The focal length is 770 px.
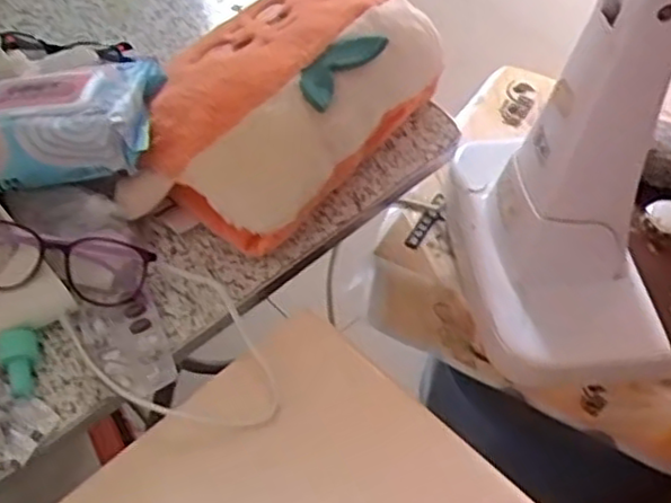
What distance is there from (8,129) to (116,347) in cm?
17.9

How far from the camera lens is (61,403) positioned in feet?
1.71

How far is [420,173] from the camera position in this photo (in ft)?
2.18

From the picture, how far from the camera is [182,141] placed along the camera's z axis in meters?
0.56

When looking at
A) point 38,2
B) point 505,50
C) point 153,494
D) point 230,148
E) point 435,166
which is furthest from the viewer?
point 505,50

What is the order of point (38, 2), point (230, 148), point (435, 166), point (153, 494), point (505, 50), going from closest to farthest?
point (153, 494), point (230, 148), point (435, 166), point (38, 2), point (505, 50)

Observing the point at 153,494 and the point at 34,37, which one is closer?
the point at 153,494

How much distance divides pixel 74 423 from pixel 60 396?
0.02 metres

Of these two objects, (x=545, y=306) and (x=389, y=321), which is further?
(x=389, y=321)

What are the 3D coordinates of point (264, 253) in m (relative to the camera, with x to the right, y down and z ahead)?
(-0.055, 0.001, 0.591)

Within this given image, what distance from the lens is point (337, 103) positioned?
1.978 feet

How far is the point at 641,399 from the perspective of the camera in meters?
0.65

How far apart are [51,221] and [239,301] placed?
0.511 ft

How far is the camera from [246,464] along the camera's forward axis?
51.8cm

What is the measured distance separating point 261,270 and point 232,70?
0.15 metres

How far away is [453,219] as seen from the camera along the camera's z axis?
703 mm

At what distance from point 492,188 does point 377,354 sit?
51.7 cm

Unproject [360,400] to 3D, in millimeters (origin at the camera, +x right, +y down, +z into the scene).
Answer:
(17, 105, 542)

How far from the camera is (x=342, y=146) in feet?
2.08

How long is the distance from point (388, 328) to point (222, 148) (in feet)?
0.99

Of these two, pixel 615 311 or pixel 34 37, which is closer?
pixel 615 311

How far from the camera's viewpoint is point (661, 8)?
46.0 centimetres

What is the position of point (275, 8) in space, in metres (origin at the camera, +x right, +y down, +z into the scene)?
(-0.049, -0.200, 0.629)
